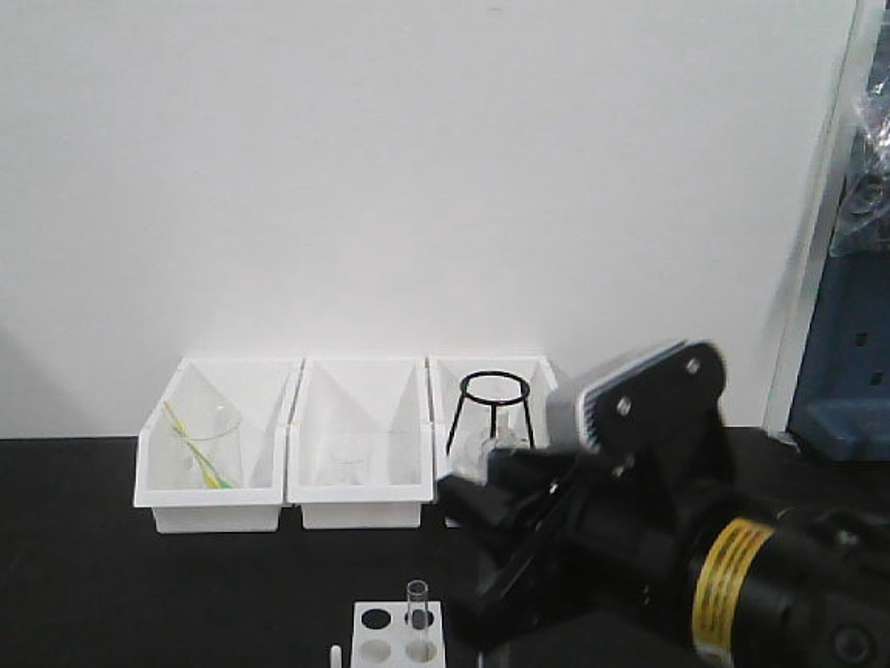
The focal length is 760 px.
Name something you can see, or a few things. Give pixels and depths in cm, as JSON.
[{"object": "yellow green stirring rod", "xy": [215, 480], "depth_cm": 89.9}, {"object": "blue grey pegboard drying rack", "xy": [850, 402], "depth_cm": 100.1}, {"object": "plastic bag of black pegs", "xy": [870, 214], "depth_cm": 83.3}, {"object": "small clear glass beaker", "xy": [349, 472], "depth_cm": 92.6}]
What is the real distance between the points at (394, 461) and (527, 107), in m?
0.453
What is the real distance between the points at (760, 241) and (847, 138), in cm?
14.7
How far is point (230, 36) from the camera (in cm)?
83.2
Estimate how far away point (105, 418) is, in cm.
102.0
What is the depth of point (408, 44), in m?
0.836
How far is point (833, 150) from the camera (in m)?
0.881
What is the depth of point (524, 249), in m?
0.934
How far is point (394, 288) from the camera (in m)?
0.957
